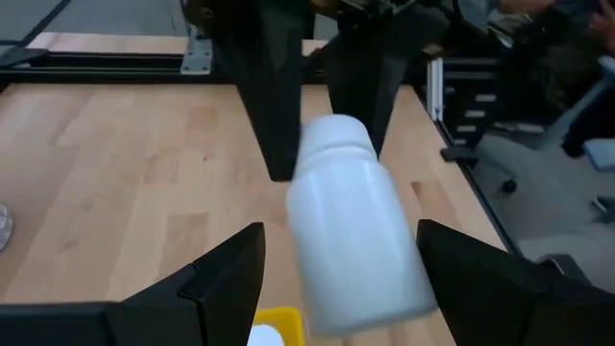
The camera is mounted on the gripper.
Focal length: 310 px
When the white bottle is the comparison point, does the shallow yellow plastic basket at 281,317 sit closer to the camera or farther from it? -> farther
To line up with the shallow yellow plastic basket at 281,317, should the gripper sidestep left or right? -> left
